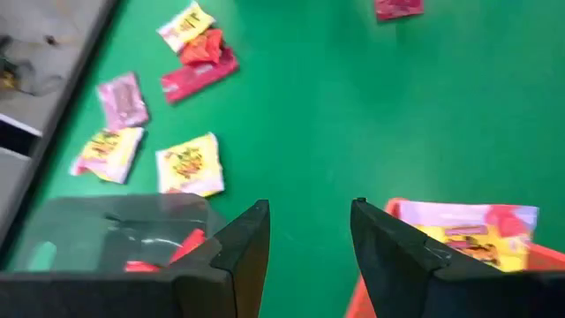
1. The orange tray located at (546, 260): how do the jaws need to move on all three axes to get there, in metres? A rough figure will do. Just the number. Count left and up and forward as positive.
[-0.16, -0.07, 0.06]
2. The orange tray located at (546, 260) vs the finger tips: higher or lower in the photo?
lower
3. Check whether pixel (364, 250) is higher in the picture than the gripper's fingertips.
no
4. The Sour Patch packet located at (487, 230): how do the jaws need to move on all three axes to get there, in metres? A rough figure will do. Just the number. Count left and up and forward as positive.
[-0.13, -0.05, 0.07]
